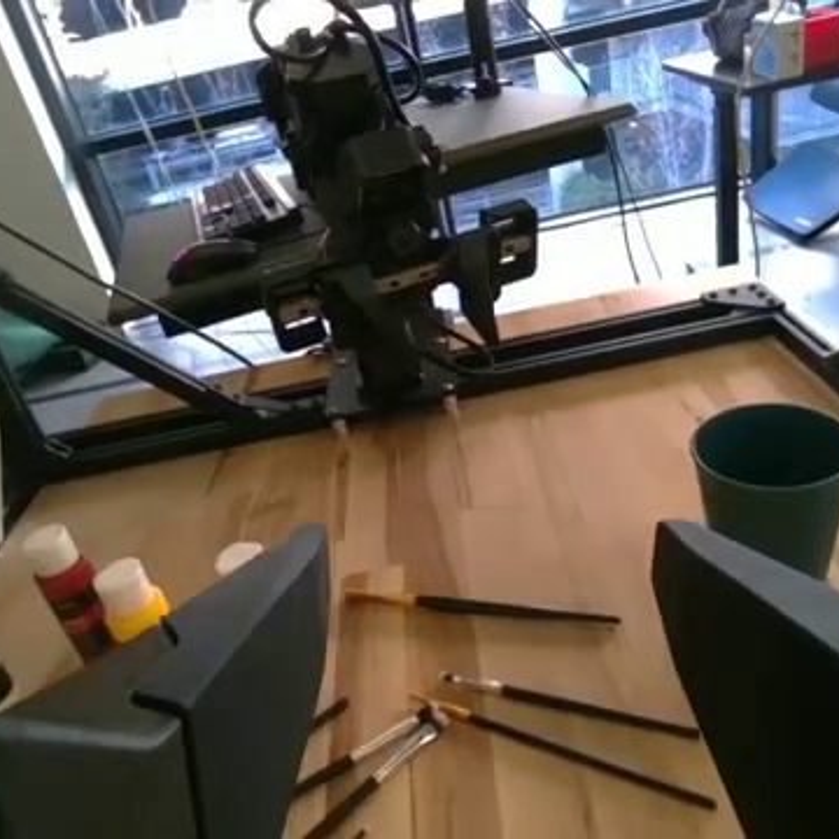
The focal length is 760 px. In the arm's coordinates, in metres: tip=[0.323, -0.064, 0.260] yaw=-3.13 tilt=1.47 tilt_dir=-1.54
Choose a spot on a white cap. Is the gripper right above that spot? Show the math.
White cap: at (50, 548)
Where the gripper would land: below the image
Offset right in the image ≈ -0.287 m
Offset up in the image ≈ 0.289 m
Image right, in the arm's axes = (cos(yaw), sin(yaw)) = (cos(-3.13), sin(-3.13)) = (-1.000, -0.012)
Image up, in the arm's axes = (-sin(yaw), cos(yaw)) = (0.012, -1.000)
Move = offset right × image right + offset up × image up = -0.287 × (-1.000, -0.012) + 0.289 × (0.012, -1.000) = (0.290, -0.286) m
New position = tip + move = (0.323, -0.064) + (0.290, -0.286) = (0.613, -0.350) m
Distance to move = √(0.290² + (-0.286)²) = 0.407 m
Lined up (within 0.02 m)? 0.407 ≥ 0.02, so no
